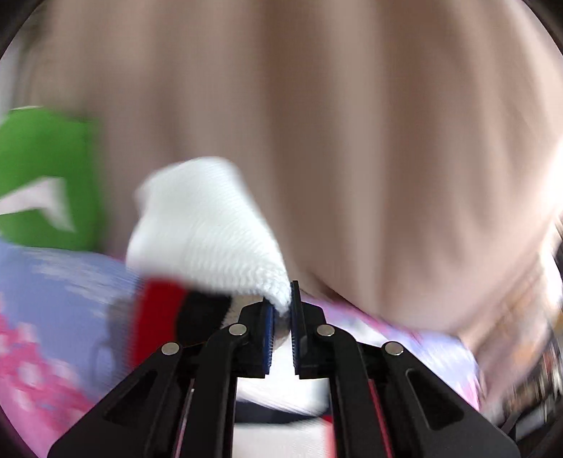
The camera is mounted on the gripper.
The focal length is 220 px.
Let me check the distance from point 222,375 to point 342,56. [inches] Best guess: 9.6 in.
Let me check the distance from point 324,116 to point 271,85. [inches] Best guess: 2.5 in.
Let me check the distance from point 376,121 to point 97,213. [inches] Best guess: 17.5 in.
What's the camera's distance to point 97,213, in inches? Its depth is about 11.4 in.
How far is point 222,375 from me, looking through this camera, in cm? 5.1 cm, roughly.
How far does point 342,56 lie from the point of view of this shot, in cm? 15.9 cm, roughly.
